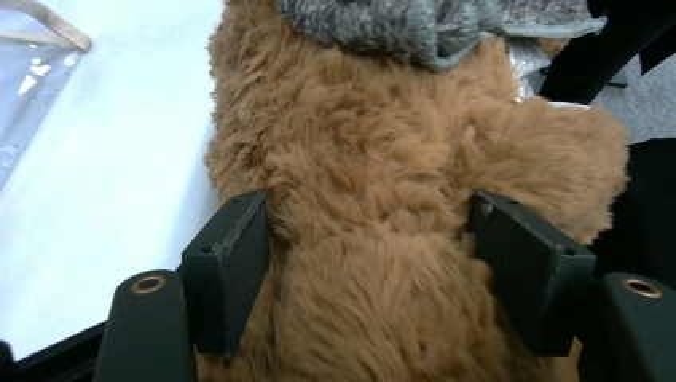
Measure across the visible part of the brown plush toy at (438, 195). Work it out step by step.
Physical span ≈ 12.1 cm
Endpoints: (219, 189), (611, 201)
Apparent span = √((611 − 219)² + (201 − 189)²) = 392 px
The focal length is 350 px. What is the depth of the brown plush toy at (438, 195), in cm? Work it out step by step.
Depth = focal length × physical span / apparent span = 350 × 12.1 / 392 = 10.8 cm
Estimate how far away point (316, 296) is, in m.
0.080
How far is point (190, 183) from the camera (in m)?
0.205
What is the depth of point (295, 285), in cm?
8.3
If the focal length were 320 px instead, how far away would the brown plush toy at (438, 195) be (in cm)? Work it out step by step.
Depth = focal length × physical span / apparent span = 320 × 12.1 / 392 = 9.9 cm
